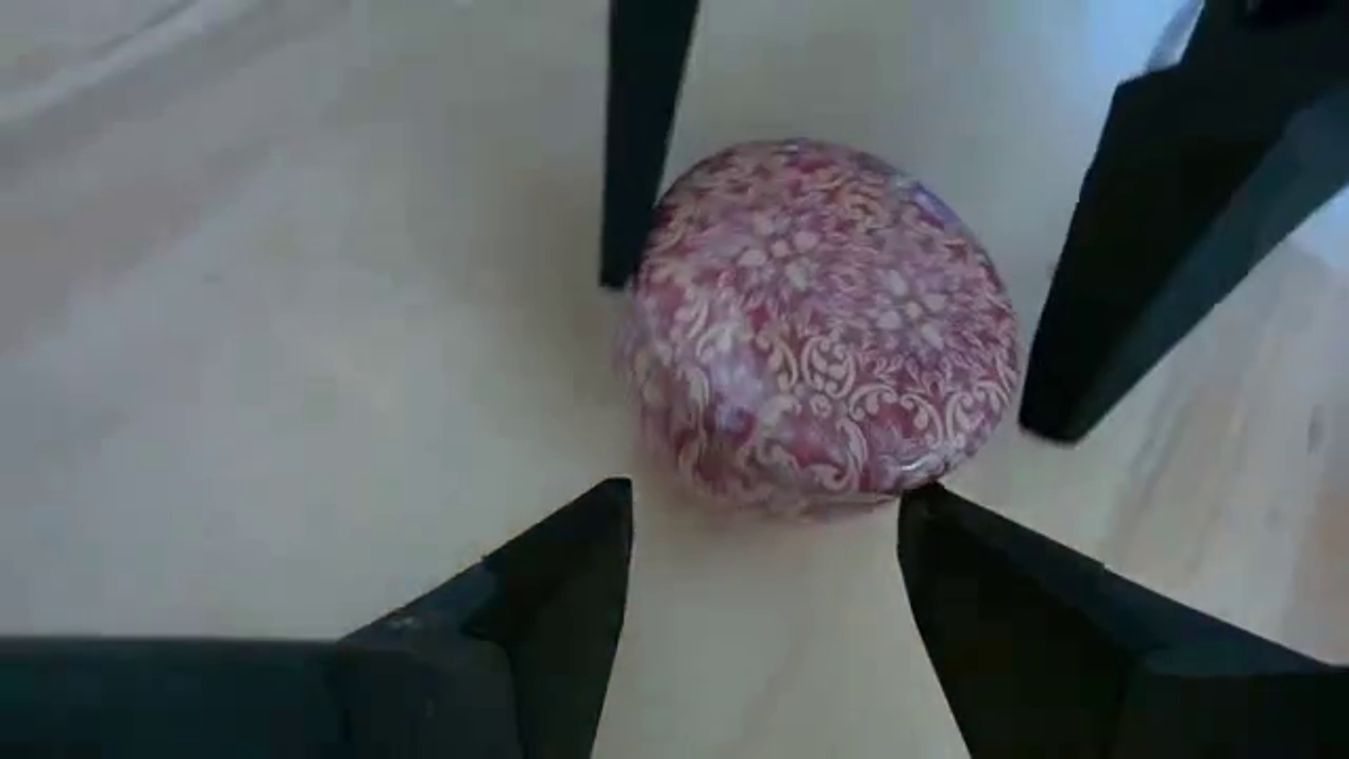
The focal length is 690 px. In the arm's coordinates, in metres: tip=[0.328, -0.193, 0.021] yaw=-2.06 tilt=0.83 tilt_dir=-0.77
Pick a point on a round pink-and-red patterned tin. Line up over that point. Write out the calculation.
Round pink-and-red patterned tin: at (823, 317)
Spot straight below the gripper: (744, 507)
Error right in the image: about 0.005 m
Error up in the image: about 0.023 m
Image right, in the arm's axes = (cos(yaw), sin(yaw)) = (cos(-2.06), sin(-2.06)) = (-0.470, -0.883)
Image up, in the arm's axes = (-sin(yaw), cos(yaw)) = (0.883, -0.470)
Move = error right * image right + error up * image up = 0.005 * (-0.470, -0.883) + 0.023 * (0.883, -0.470) = (0.018, -0.015) m
Target = tip + move = (0.328, -0.193) + (0.018, -0.015) = (0.346, -0.208) m
Length of the move = sqrt(0.018^2 + (-0.015)^2) = 0.023 m
Lined up already (within 0.02 m)? 0.023 >= 0.02, so no
